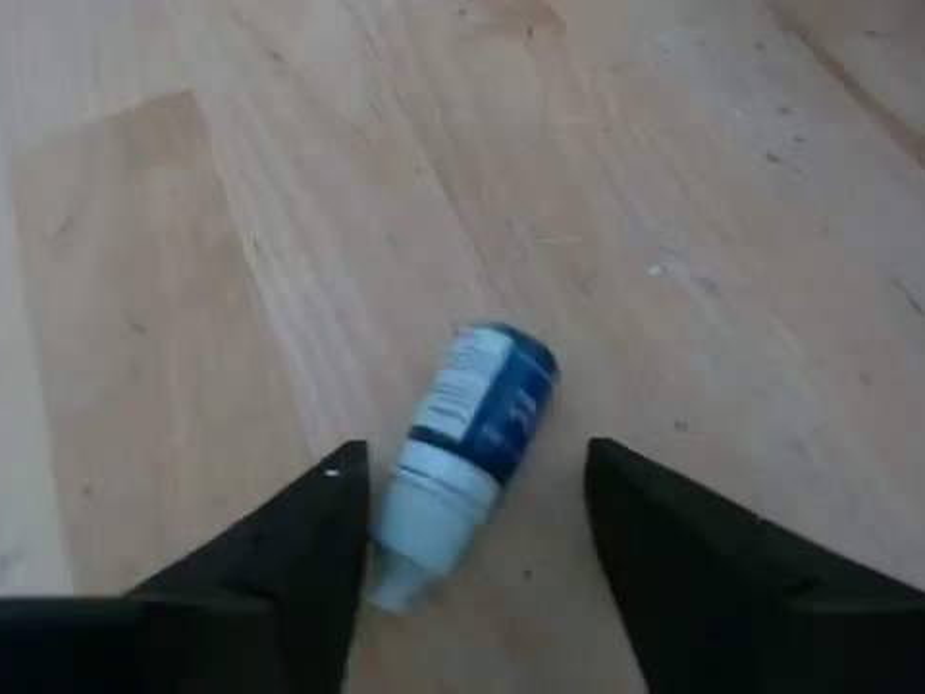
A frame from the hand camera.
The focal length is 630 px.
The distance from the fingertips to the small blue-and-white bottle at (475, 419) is 25 mm.
